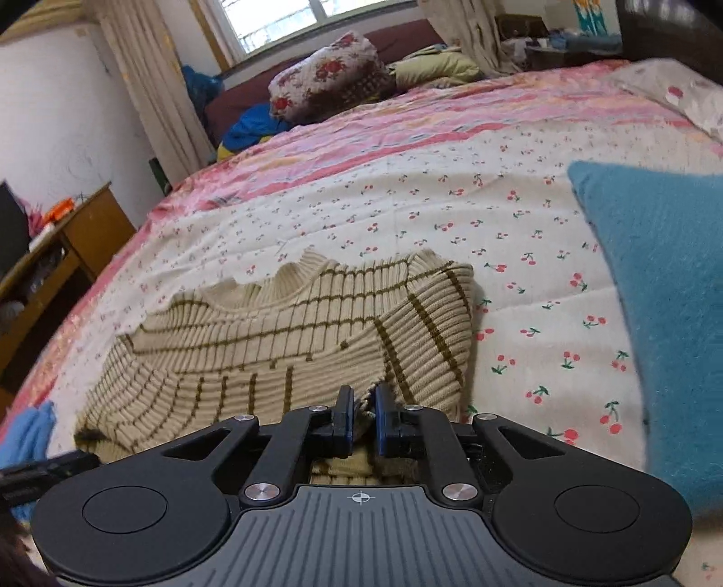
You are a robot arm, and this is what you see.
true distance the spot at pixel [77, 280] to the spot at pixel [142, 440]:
54.7 inches
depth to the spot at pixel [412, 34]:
56.3 inches
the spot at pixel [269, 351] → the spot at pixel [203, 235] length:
15.4 inches
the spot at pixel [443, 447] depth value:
2.9 inches
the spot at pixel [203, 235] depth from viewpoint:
21.3 inches
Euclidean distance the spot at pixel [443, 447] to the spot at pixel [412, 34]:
83.8 inches
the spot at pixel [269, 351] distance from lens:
9.9 inches
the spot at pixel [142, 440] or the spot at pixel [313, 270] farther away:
The spot at pixel [313, 270]
